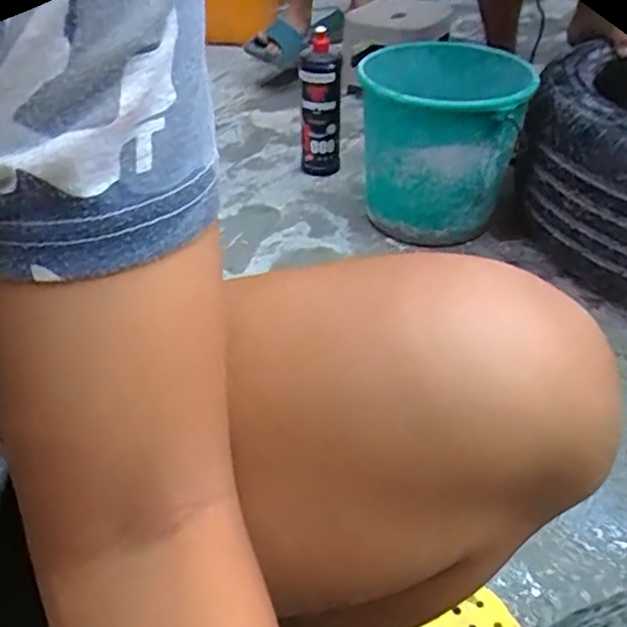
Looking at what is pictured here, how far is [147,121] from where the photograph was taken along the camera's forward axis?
0.550ft

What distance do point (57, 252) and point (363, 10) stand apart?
1.584 meters

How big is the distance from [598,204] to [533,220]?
164mm

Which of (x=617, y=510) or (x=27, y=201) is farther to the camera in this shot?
(x=617, y=510)

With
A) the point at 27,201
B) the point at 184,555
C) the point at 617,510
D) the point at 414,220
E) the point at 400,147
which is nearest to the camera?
the point at 27,201

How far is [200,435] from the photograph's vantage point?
0.196 m

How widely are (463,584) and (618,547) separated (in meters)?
0.469

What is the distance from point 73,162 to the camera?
15.4cm

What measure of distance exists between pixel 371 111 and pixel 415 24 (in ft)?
1.870

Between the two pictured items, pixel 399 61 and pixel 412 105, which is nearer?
pixel 412 105

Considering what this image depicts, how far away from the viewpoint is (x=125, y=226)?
167 mm

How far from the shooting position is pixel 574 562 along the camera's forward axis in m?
0.615

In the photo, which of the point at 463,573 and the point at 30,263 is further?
the point at 463,573

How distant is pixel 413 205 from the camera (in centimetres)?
98.0

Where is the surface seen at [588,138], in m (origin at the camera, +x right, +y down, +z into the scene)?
(0.359, -0.228, 0.793)

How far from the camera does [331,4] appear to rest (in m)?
2.021

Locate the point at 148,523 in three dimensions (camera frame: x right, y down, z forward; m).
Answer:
(-0.052, 0.067, 0.193)

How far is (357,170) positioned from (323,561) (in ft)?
3.493

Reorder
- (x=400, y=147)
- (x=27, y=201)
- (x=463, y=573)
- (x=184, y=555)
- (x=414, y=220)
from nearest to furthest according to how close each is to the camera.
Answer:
(x=27, y=201)
(x=184, y=555)
(x=463, y=573)
(x=400, y=147)
(x=414, y=220)

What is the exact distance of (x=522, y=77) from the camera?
911 mm

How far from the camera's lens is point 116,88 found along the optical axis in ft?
0.515

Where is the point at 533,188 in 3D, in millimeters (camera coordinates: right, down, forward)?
(333, -189, 920)

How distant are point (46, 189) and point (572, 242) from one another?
88.3cm
